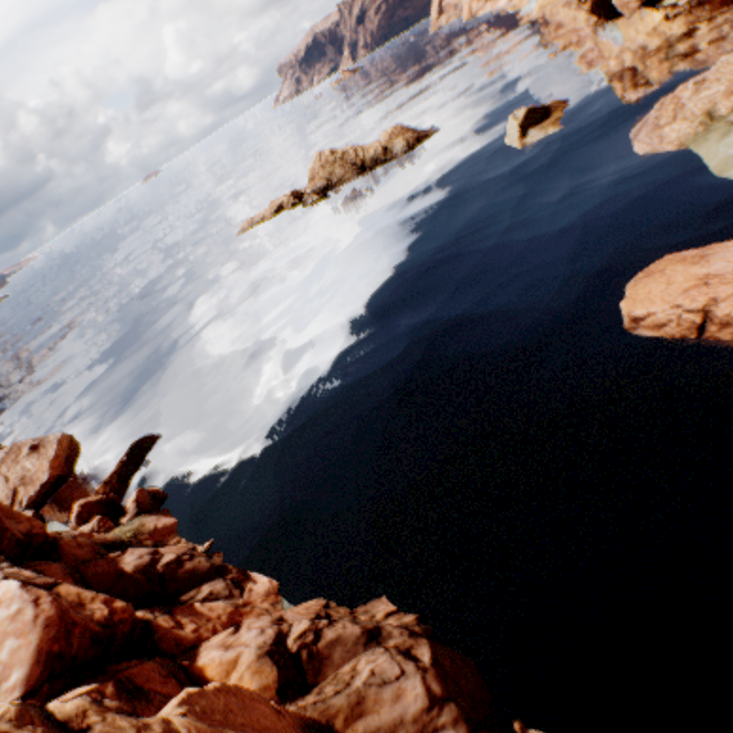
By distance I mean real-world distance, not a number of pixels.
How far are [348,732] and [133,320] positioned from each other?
40688mm

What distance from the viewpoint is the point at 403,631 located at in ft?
30.3

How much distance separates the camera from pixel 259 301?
102ft

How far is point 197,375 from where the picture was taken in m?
26.3

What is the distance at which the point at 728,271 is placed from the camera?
13.6m

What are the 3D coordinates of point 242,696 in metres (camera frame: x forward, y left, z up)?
(6.82, 1.49, -3.94)

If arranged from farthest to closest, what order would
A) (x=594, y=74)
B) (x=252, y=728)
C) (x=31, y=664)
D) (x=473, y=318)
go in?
(x=594, y=74) > (x=473, y=318) > (x=31, y=664) > (x=252, y=728)

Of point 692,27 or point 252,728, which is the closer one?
point 252,728

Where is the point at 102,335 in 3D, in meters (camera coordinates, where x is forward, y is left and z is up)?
(44.98, 20.39, 2.36)

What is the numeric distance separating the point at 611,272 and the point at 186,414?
1552 centimetres

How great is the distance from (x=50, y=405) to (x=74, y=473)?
1398 centimetres

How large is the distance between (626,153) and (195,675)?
2234cm

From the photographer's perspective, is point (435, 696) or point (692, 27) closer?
point (435, 696)

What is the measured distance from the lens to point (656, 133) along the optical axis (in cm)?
2250

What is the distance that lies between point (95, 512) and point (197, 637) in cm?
874

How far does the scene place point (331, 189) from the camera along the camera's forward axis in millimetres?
45316

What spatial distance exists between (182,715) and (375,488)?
336 inches

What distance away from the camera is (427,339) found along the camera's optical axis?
18.6 m

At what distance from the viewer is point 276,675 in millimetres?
8371

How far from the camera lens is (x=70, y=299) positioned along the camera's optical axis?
246 ft

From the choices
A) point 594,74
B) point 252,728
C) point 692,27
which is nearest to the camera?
point 252,728

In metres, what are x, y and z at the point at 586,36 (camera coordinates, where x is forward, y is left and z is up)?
(43.73, -14.25, 21.63)

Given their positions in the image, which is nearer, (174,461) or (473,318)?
(473,318)
